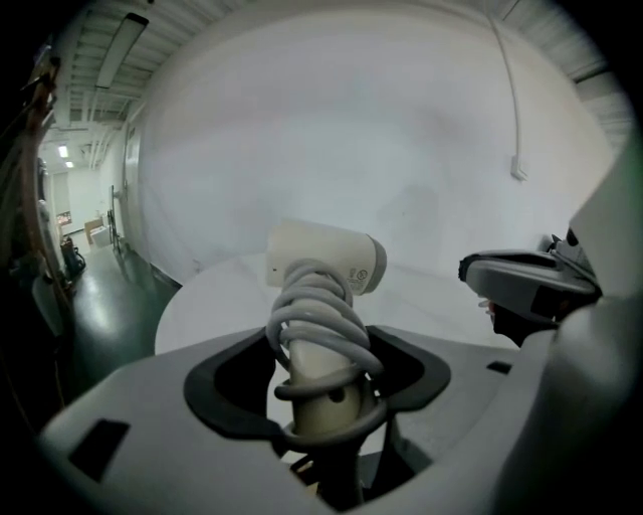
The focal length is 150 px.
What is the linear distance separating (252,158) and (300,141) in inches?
10.47

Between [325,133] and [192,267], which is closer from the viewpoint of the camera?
[325,133]

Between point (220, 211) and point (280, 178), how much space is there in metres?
0.455

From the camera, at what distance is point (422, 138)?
0.432 m

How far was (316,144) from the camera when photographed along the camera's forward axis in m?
0.552

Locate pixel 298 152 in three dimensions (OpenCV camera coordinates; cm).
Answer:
(-9.3, -44.8, 58.2)

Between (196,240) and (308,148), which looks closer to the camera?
(308,148)

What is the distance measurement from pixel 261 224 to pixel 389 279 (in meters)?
0.665

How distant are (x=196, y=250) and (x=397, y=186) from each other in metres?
1.356

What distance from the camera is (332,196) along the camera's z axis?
2.001ft

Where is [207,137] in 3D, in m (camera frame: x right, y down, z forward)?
(-0.697, -0.729, 0.658)

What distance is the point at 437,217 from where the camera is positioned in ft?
1.686

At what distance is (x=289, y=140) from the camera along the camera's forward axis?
1.876 feet

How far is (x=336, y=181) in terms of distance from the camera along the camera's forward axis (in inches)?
23.05

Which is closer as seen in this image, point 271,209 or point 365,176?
point 365,176

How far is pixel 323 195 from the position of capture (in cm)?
61.9

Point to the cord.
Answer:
[319,315]

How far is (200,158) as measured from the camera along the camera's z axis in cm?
71.8
